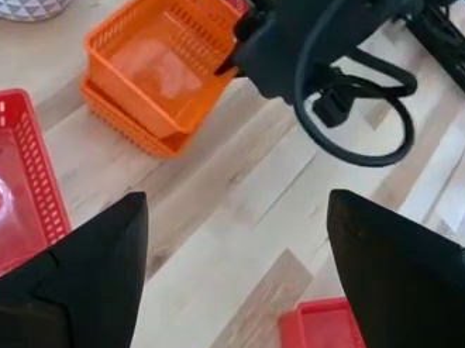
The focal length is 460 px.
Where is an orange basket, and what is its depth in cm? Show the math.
Pixel: (165, 148)
Opposite edges: (83, 97), (181, 151)
Size in pixels = √((181 - 83)² + (151 - 97)²) = 112 px
True size ≈ 11.4 cm
Depth = focal length × true size / size in pixels = 460 × 11.4 / 112 = 46.8 cm
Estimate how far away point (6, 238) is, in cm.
40.2
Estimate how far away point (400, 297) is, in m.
0.08
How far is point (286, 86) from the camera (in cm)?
35.7
